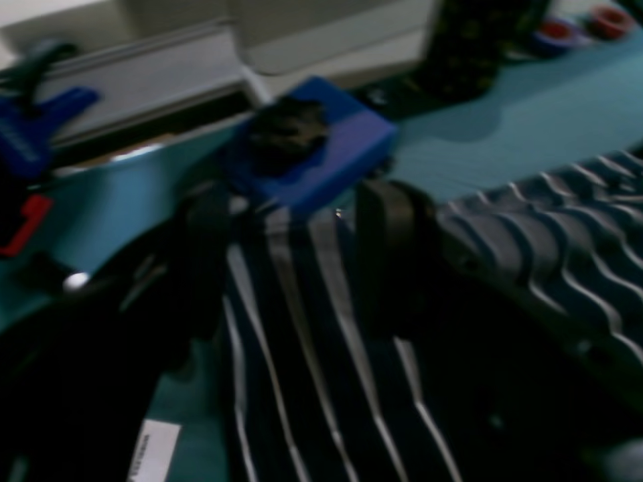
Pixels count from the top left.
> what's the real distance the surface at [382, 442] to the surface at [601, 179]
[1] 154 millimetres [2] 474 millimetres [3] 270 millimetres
[3] 270 millimetres
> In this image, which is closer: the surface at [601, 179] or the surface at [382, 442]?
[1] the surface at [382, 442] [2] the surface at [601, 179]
[1] the surface at [382, 442]
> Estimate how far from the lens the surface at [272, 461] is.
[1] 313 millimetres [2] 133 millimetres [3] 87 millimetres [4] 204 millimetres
[4] 204 millimetres
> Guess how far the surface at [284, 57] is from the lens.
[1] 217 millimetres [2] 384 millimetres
[2] 384 millimetres
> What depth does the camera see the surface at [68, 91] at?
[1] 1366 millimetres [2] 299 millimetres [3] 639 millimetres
[2] 299 millimetres
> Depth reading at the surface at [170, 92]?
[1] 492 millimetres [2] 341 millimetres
[2] 341 millimetres
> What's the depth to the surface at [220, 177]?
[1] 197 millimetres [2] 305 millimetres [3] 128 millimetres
[2] 305 millimetres
